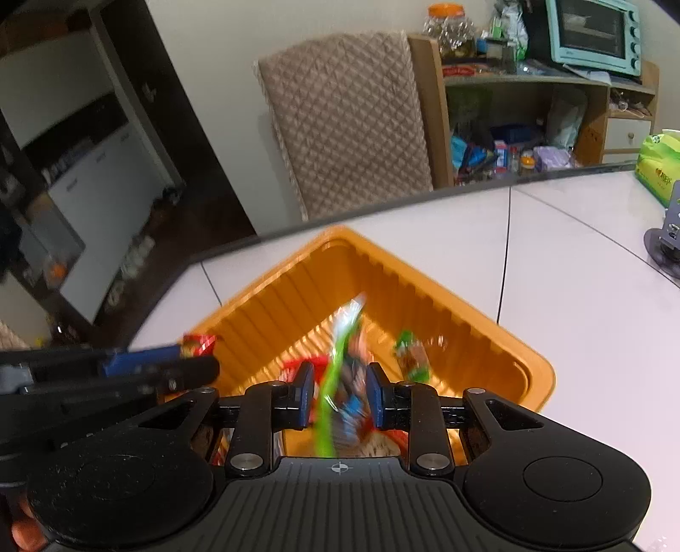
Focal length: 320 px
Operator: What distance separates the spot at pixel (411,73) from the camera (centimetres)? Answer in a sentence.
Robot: The distance between the lens and the spot at pixel (411,73) is 71.2cm.
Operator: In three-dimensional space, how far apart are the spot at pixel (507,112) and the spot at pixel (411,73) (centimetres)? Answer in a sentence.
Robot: In the real scene, the spot at pixel (507,112) and the spot at pixel (411,73) are separated by 52.0cm, point to point.
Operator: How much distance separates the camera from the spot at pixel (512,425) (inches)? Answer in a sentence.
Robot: Along the camera's viewing axis, the spot at pixel (512,425) is 2.9in out.
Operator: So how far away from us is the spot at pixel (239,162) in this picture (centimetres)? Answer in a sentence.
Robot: The distance from the camera to the spot at pixel (239,162) is 114.6cm.
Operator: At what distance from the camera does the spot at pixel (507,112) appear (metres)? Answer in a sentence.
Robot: The z-distance from the camera to the spot at pixel (507,112) is 0.959m.
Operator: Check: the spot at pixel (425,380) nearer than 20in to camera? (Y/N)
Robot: Y
